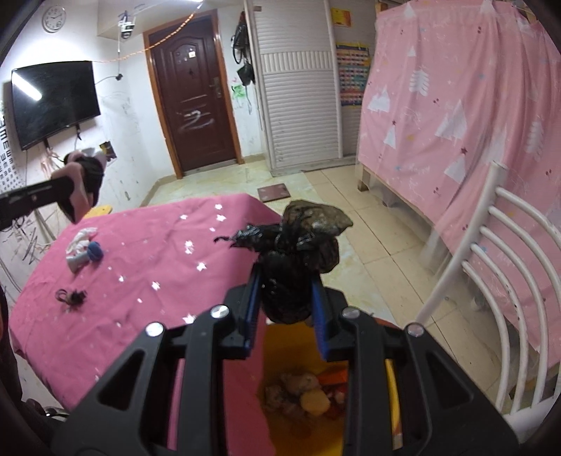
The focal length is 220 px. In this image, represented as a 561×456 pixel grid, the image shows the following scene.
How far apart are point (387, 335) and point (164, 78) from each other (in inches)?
112.46

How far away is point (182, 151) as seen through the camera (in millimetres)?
2399

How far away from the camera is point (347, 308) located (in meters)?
0.08

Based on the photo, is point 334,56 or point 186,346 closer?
point 186,346

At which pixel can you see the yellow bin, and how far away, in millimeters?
[288,340], 306 millimeters

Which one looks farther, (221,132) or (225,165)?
(225,165)

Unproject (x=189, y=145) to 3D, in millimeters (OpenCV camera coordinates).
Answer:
(-1181, -943, 2383)

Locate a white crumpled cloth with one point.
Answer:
[81,247]

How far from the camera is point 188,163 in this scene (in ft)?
8.25

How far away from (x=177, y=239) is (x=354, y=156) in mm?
2248

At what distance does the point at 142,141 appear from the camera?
2097 mm

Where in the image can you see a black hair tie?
[72,296]

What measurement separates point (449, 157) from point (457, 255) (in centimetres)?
82.3

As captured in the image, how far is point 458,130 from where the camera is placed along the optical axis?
0.72 meters

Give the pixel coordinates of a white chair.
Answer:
(498, 274)

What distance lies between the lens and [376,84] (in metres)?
1.20

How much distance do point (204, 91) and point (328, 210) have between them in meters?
2.65

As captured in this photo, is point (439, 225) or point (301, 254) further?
point (439, 225)

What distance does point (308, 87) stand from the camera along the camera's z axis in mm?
1698

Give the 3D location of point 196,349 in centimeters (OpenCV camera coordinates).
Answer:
(-2.9, 4.2, 5.7)

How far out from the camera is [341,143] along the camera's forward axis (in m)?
2.08

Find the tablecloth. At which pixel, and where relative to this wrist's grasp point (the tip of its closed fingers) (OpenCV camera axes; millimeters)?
[158,246], offset (-186, 0, 148)
